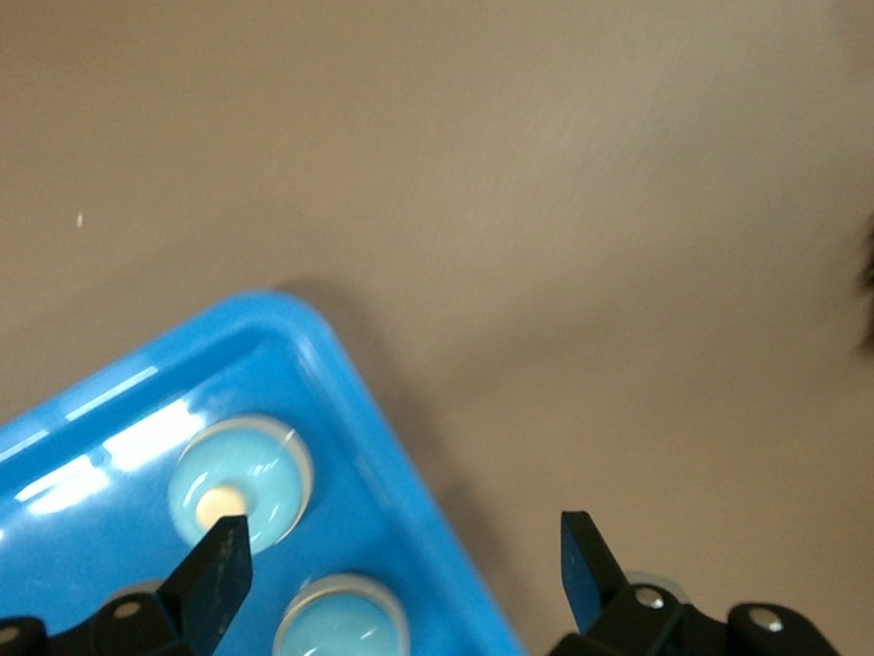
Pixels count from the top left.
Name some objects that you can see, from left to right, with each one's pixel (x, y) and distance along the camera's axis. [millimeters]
1. blue plastic tray: [85, 517]; 257 mm
2. light blue bowl: [258, 468]; 228 mm
3. light blue bowl: [346, 614]; 243 mm

